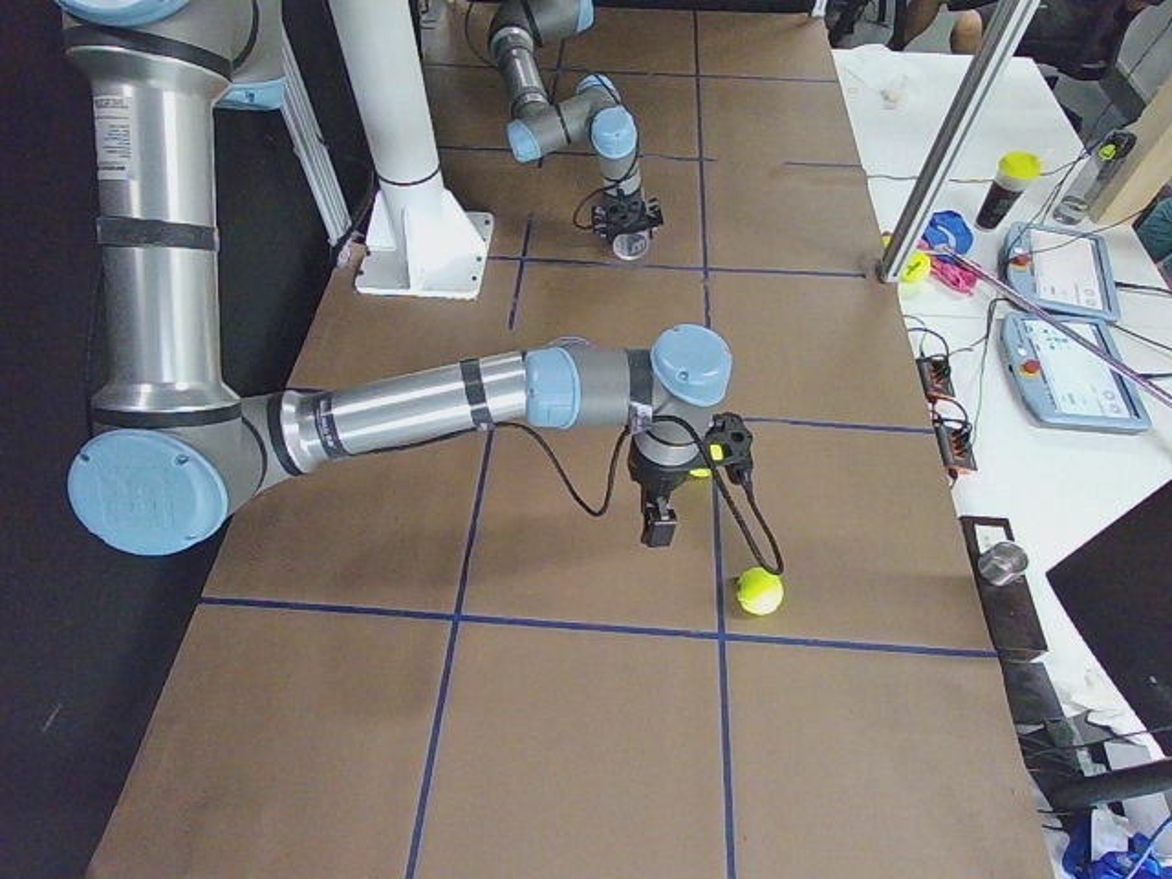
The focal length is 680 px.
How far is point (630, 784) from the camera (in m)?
0.89
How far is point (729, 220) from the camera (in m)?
1.56
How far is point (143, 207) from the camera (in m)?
0.54
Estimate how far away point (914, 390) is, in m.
1.27
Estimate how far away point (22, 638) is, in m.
0.81
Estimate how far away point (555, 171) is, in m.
1.66
